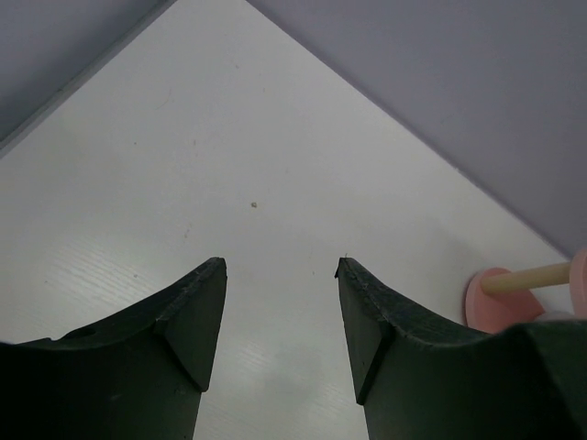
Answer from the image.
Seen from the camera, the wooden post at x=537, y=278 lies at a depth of 0.526 m.
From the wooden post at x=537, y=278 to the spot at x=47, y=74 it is 0.709 m.
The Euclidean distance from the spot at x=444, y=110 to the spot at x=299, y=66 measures 0.269 m.
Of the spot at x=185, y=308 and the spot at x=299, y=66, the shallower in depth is the spot at x=185, y=308.
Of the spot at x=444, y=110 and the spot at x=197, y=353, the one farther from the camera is the spot at x=444, y=110.
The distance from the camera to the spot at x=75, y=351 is 0.051 m.
